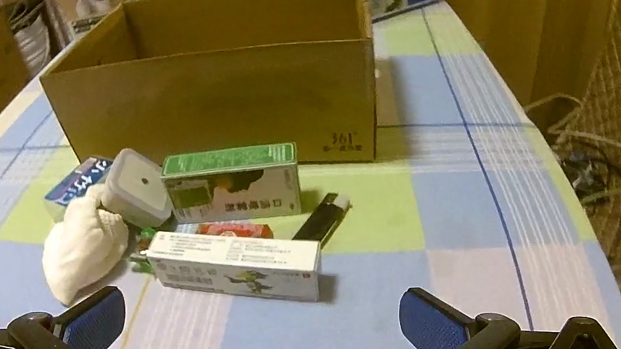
### In the camera's image, would moving the black lighter straight to the left head it toward the white cloth pouch?
Yes

### In a 1x2 grid whose cells are indexed by decreasing x, which cell contains the white cloth pouch, column 1 or column 0?
Column 1

